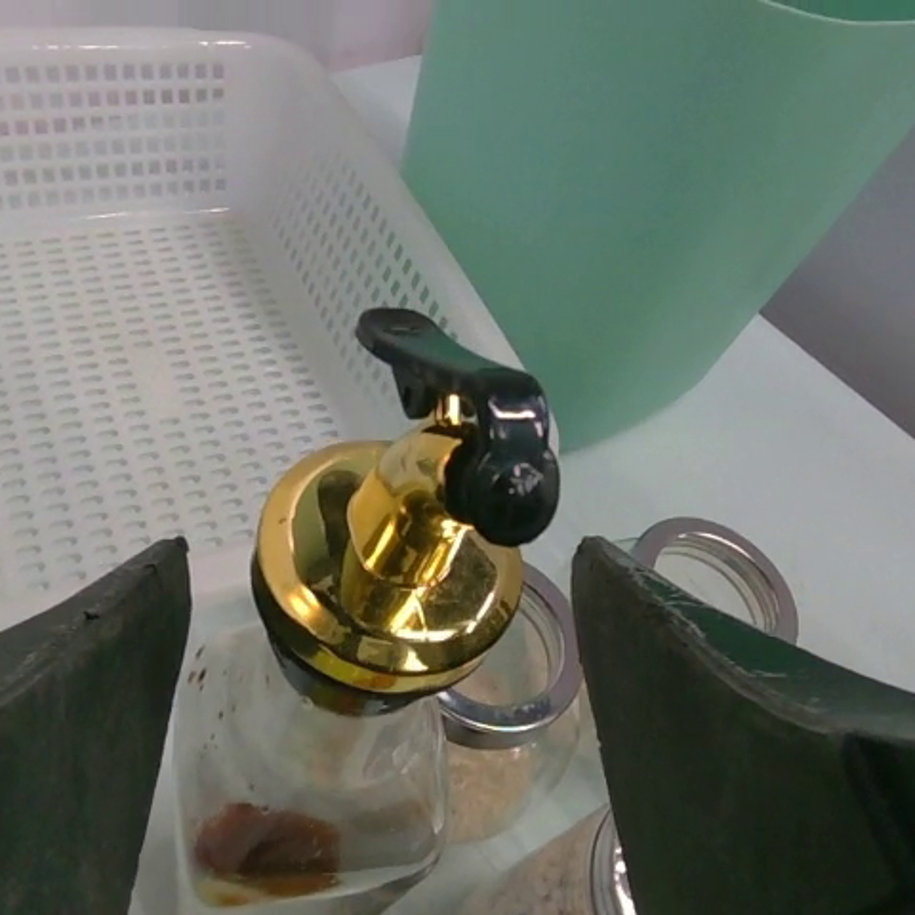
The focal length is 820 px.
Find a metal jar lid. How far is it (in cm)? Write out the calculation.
Position in the image: (689, 538)
Endpoints: (652, 527), (796, 607)
Size in the image = √((796 − 652)² + (607 − 527)²) = 165 px
True size ≈ 6.2 cm
Depth = focal length × true size ÷ size in the image = 820 × 6.2 ÷ 165 = 30.8 cm
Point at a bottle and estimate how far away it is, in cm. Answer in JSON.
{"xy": [397, 519], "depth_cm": 9.5}
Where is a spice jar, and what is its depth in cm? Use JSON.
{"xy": [509, 713], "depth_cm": 26.6}
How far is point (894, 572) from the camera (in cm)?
47.8
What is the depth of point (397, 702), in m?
0.111
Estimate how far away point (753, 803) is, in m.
0.077
